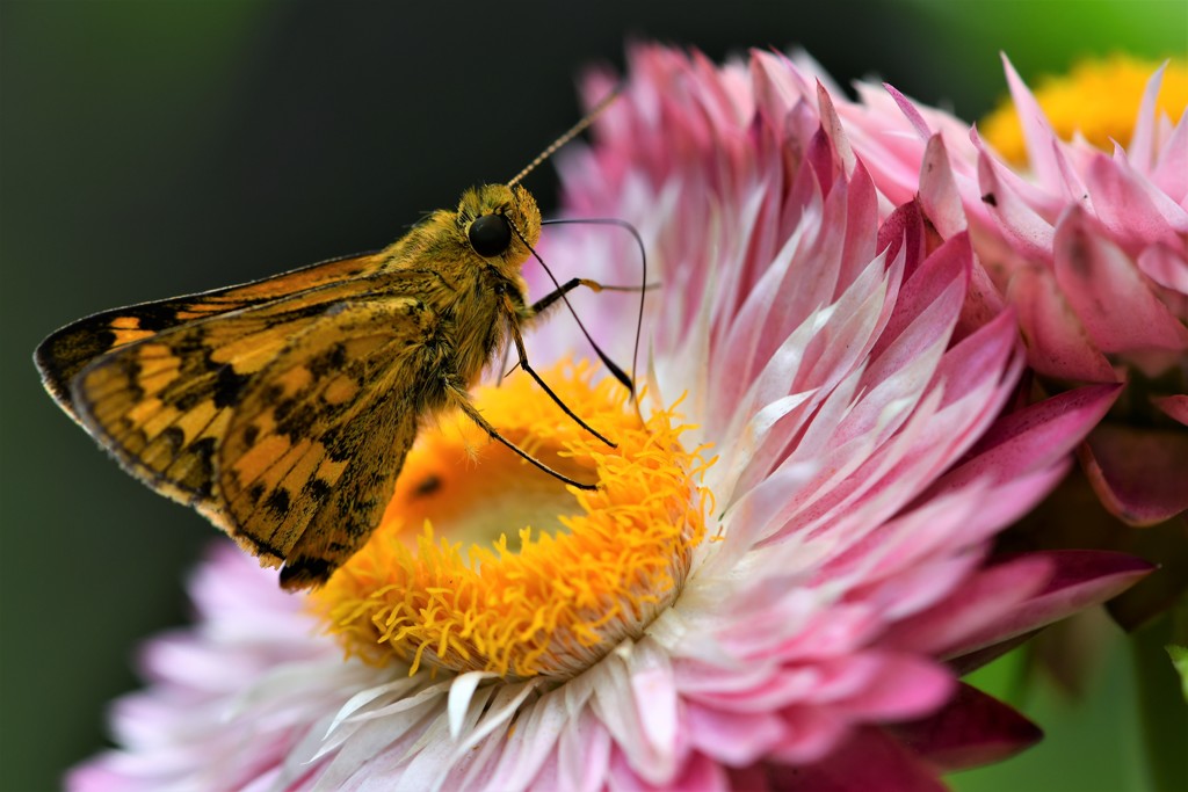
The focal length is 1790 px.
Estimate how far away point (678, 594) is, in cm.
7.0
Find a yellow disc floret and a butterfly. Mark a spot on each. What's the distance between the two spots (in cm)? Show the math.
Yellow disc floret: at (524, 537), depth ≈ 7.0 cm
Butterfly: at (310, 379), depth ≈ 6.8 cm
Gap in the image plane ≈ 1.0 cm
Depth gap = 7.0 - 6.8 = 0.2 cm
Straight-line distance = √(gap in the image plane² + depth gap²) = √(1.0² + 0.2²) = 1.0 cm
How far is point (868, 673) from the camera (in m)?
0.06
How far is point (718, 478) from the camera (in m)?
0.07
